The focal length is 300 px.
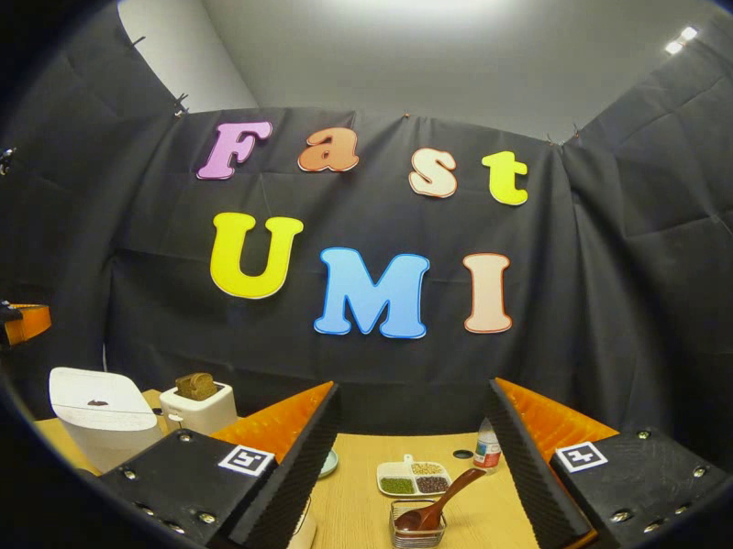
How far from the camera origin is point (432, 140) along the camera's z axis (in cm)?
111.6

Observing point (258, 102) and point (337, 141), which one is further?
point (258, 102)

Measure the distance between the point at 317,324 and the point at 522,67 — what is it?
2.348 m

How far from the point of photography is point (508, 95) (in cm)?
176.3

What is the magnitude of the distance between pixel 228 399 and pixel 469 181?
3.814 ft

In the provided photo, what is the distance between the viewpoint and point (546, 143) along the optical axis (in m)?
1.107

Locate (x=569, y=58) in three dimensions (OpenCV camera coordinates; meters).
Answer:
(1.356, -1.765, 1.147)

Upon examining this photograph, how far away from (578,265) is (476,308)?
41.5 cm

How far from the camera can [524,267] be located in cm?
94.2

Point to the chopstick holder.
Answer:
(417,535)

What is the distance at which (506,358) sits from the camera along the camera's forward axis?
0.875 meters

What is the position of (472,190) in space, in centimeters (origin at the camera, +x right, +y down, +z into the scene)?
(39.9, -36.9, 104.0)

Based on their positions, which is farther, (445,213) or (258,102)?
(258,102)

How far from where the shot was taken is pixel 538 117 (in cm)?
189.0

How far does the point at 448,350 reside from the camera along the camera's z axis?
895mm

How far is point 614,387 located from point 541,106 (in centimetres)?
240.9

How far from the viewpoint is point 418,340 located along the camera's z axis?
0.909 metres
